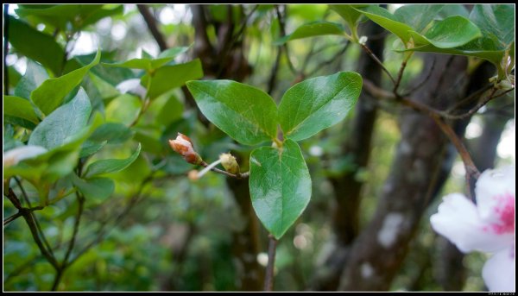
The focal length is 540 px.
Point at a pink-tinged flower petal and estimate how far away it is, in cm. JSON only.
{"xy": [466, 226], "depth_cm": 18.8}
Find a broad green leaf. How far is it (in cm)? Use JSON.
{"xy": [69, 15], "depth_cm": 29.3}
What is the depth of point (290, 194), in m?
0.201
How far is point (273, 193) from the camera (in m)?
0.204
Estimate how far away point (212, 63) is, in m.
0.390
